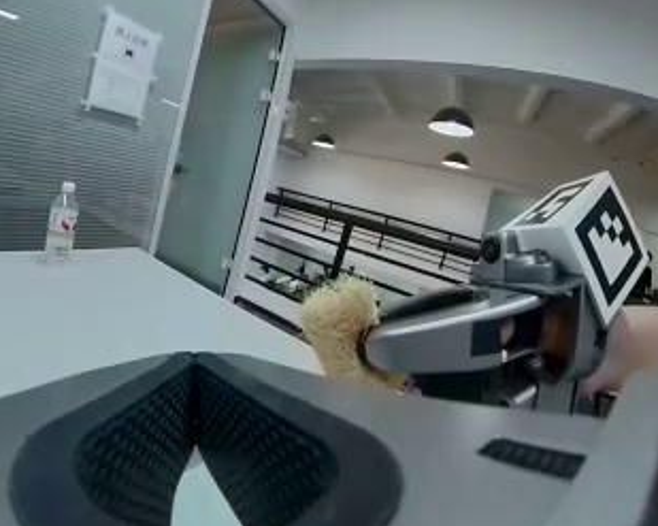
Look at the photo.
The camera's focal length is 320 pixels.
* **the point at (386, 71) camera distance (centimetres):** 219.6
* **nearer of the point at (363, 128) and the point at (11, 13):** point at (11, 13)
* **distance from the point at (30, 184) to the point at (133, 75) (centimetres):** 67.5
* **larger camera distance the point at (214, 290) or the point at (30, 184):** point at (214, 290)
* **the point at (133, 75) depth estimate (centimetres):** 105.9
* **the point at (122, 81) camera depth (centimetres):** 102.4
* **the point at (363, 128) → the point at (122, 81) length (centimetres):** 380.9
